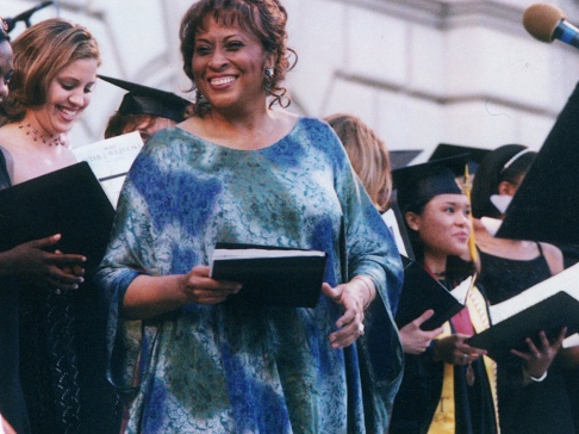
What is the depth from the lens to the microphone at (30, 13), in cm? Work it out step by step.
Edges: (7, 26), (55, 4)
True span across the view ≈ 21.3 cm
Apparent span = √((55 − 7)² + (26 − 4)²) = 53 px
Focal length ≈ 2490 px
Distance = focal length × true span / apparent span = 2490 × 21.3 / 53 = 1000.7 cm
